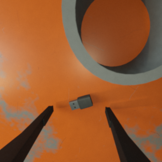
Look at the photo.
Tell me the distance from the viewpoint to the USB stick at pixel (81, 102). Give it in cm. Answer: Depth: 11.5 centimetres.
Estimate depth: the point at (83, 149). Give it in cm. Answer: It's roughly 14.9 centimetres from the lens.
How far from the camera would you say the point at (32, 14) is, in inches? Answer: The point at (32, 14) sits about 4.0 inches away.
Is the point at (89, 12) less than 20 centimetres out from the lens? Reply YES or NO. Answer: YES
